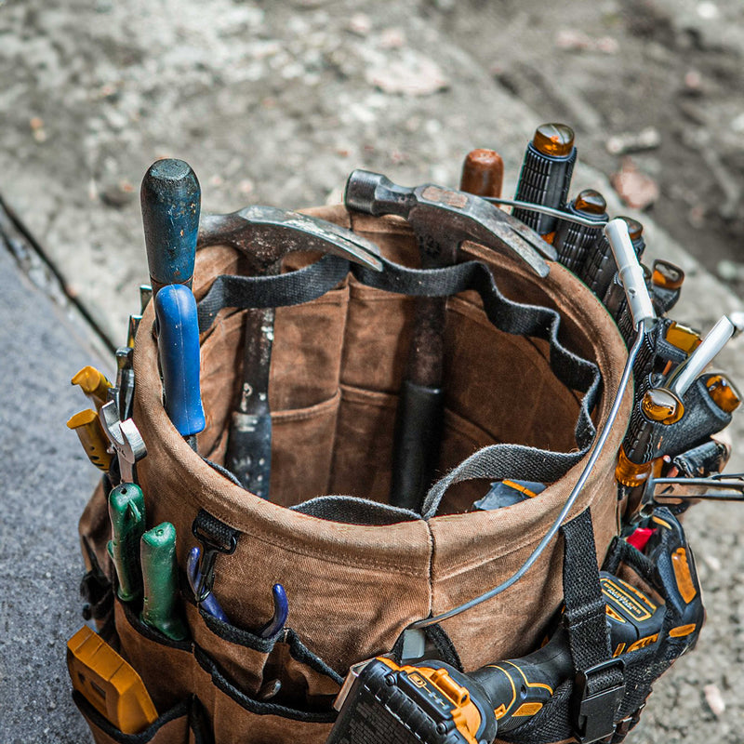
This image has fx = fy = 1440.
Operator: Tell me the distance from the camera to the yellow plastic tool at 109,683.
A. 59.4 inches B. 106.9 inches C. 192.3 inches D. 33.0 inches
Robot: D. 33.0 inches
Operator: Would you say the hammer at 431,312 or the metal wire at 567,502 is farther from the camera?
A. the metal wire B. the hammer
Robot: B. the hammer
Operator: Find the depth of the green handled tool at 126,538.
A. 7.7 inches B. 31.7 inches C. 19.8 inches D. 12.3 inches
Robot: B. 31.7 inches
